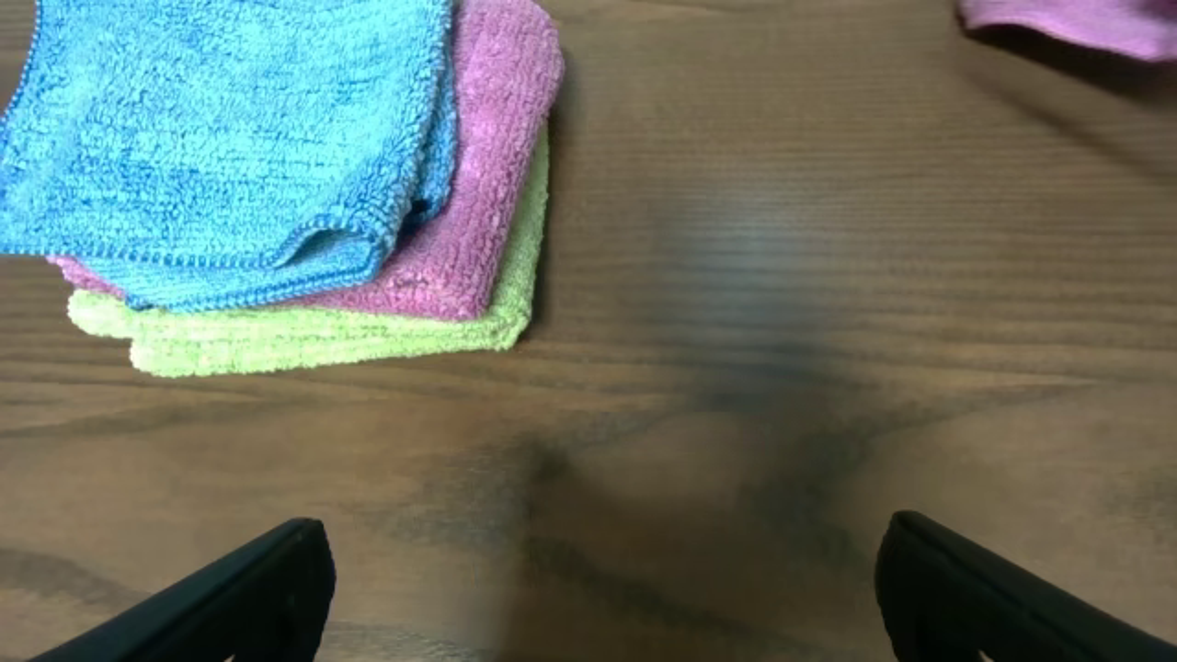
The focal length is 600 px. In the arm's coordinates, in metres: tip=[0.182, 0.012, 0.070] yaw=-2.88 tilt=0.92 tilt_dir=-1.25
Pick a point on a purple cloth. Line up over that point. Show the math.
Purple cloth: at (434, 282)
Spot straight below the gripper: (611, 581)
Error right in the picture: about -0.048 m
Error up in the picture: about 0.075 m
Picture right, in the arm's axes = (cos(yaw), sin(yaw)) = (cos(-2.88), sin(-2.88)) = (-0.966, -0.259)
Picture up, in the arm's axes = (-sin(yaw), cos(yaw)) = (0.259, -0.966)
Move = error right * picture right + error up * picture up = -0.048 * (-0.966, -0.259) + 0.075 * (0.259, -0.966) = (0.066, -0.060) m
Goal = tip + move = (0.182, 0.012) + (0.066, -0.060) = (0.248, -0.048) m
Distance to move = sqrt(0.066^2 + (-0.060)^2) = 0.089 m
Lined up already (within 0.02 m)? 0.089 >= 0.02, so no
